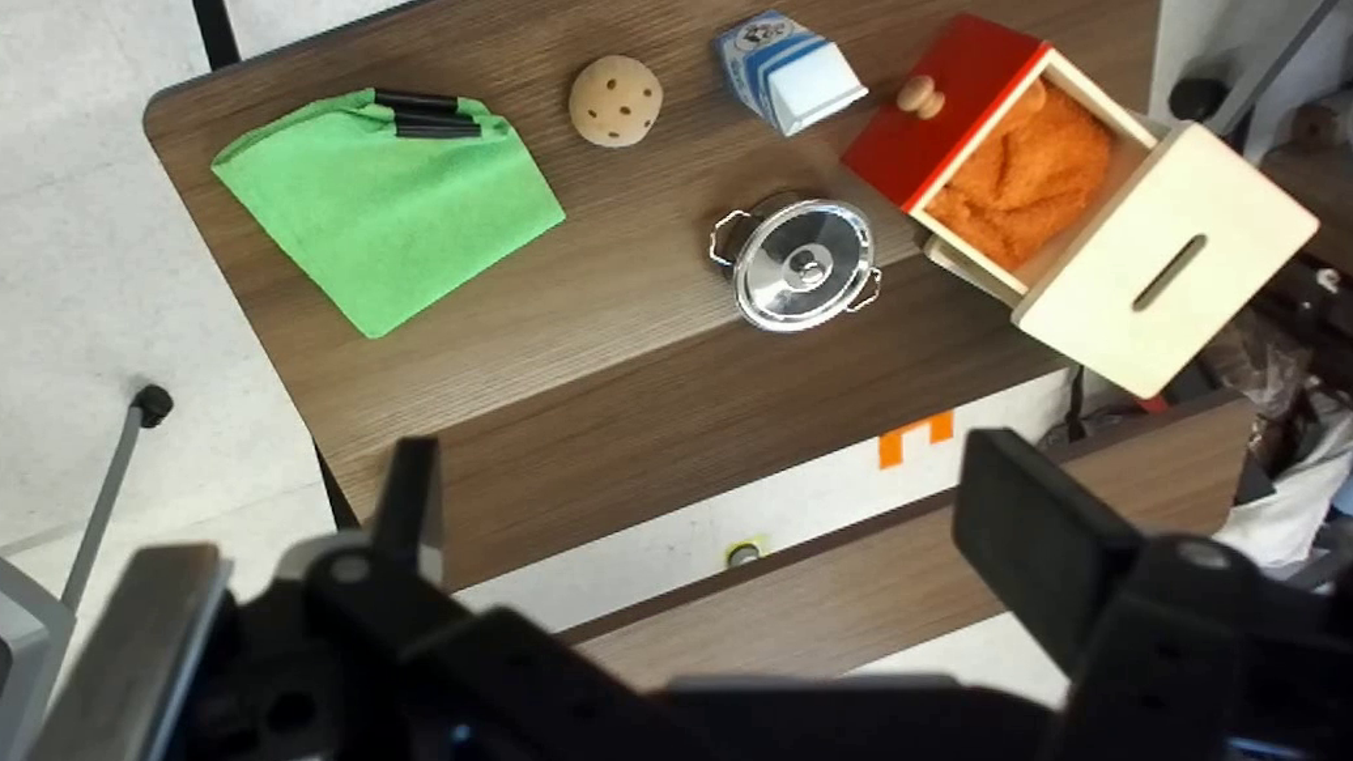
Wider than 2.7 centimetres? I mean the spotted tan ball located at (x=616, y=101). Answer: yes
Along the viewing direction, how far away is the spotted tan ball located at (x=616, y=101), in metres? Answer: 0.509 metres
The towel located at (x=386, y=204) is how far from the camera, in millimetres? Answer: 574 millimetres
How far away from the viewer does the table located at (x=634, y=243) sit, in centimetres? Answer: 62.9 centimetres
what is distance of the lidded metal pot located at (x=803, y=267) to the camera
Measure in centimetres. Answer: 62.5 centimetres
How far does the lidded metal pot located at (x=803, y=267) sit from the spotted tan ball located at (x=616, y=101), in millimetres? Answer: 190 millimetres
